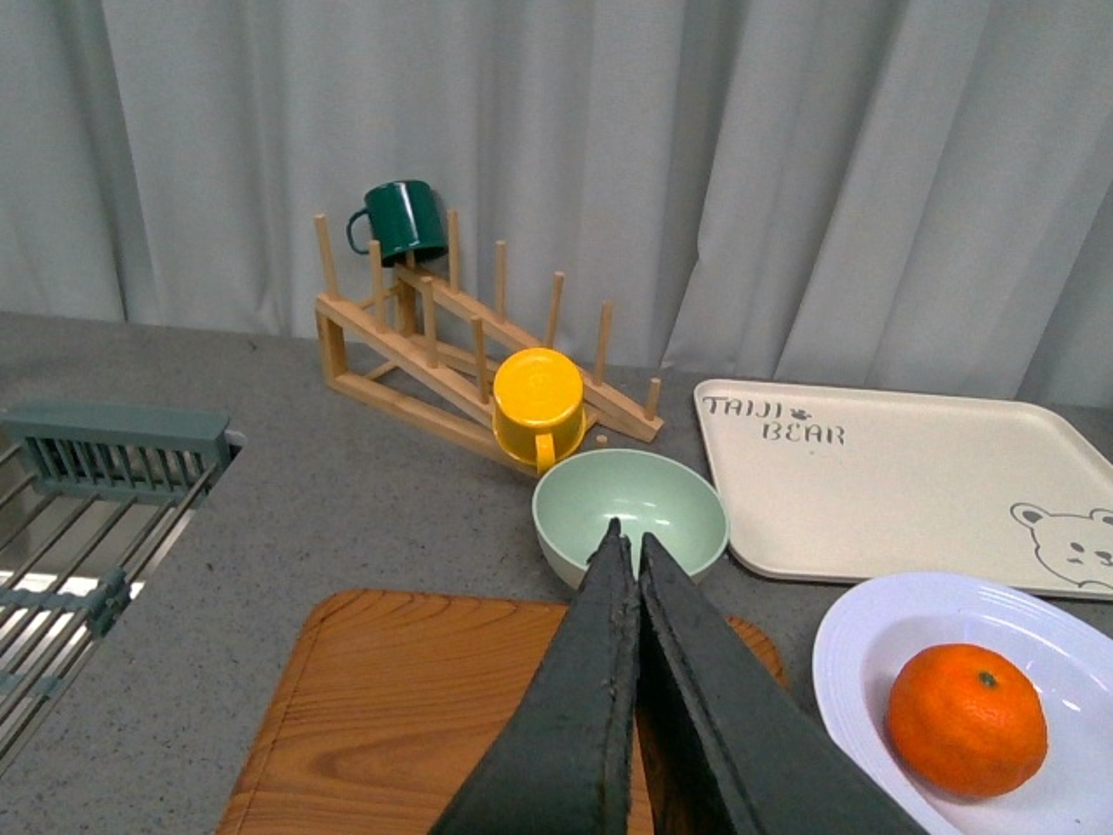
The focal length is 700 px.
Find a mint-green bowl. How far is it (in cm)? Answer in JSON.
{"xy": [658, 496], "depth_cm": 53.5}
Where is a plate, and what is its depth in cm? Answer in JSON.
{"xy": [891, 616], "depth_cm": 45.3}
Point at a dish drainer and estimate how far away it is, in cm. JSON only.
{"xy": [101, 479], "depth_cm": 64.9}
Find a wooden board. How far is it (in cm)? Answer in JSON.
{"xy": [400, 686], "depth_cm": 40.9}
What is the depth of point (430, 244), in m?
0.665
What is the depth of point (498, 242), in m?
0.655
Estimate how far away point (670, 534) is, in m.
0.522
